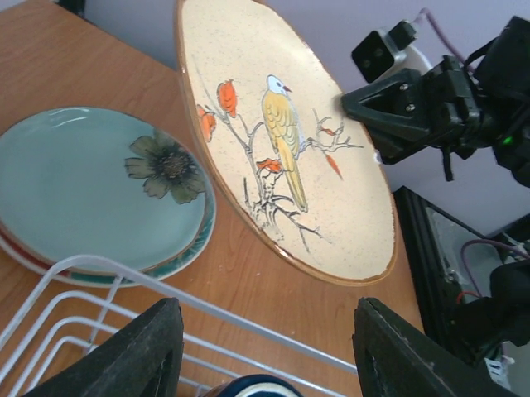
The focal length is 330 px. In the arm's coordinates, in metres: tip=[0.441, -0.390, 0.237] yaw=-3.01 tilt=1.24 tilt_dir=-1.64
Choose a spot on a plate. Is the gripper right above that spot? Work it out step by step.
Plate: pixel (295, 165)
Spot straight below the gripper: below the image
Offset right in the image ≈ 0.036 m
Offset up in the image ≈ 0.115 m
Image right, in the arm's axes = (cos(yaw), sin(yaw)) = (cos(-3.01), sin(-3.01)) = (-0.991, -0.131)
Image up, in the arm's axes = (-sin(yaw), cos(yaw)) = (0.131, -0.991)
Move = offset right × image right + offset up × image up = 0.036 × (-0.991, -0.131) + 0.115 × (0.131, -0.991) = (-0.021, -0.119) m
Target = tip + move = (0.441, -0.390) + (-0.021, -0.119) = (0.420, -0.509) m
Distance to move = √((-0.021)² + (-0.119)²) = 0.121 m
Lined up (within 0.02 m)? 0.121 ≥ 0.02, so no
